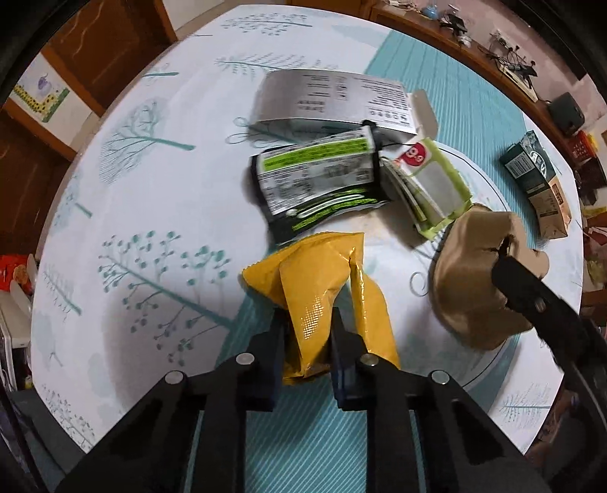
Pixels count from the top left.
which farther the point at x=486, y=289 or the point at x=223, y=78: The point at x=223, y=78
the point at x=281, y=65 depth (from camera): 162 mm
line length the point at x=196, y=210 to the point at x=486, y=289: 185 mm
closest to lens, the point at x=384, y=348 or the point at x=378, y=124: The point at x=384, y=348
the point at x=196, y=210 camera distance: 140 mm
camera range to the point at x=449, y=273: 128 mm
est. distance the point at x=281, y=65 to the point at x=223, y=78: 55 mm
